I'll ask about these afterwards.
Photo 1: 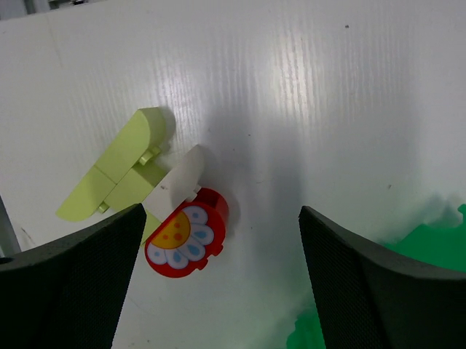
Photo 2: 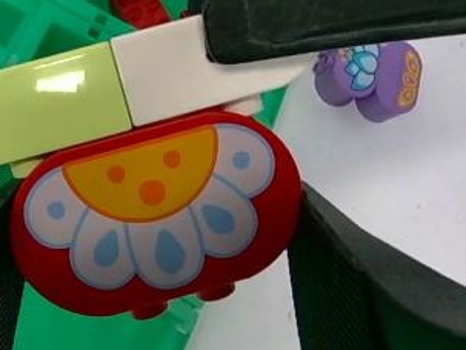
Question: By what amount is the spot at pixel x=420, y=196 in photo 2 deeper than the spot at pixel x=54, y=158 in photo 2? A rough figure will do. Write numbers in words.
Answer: three hundred ninety-four millimetres

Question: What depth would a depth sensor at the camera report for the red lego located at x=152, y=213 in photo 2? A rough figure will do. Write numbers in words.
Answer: one hundred twenty-five millimetres

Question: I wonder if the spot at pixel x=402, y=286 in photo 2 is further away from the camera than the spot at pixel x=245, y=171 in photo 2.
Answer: nope

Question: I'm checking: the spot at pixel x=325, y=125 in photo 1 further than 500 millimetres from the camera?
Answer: nope

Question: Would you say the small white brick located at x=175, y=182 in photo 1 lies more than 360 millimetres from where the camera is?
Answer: nope

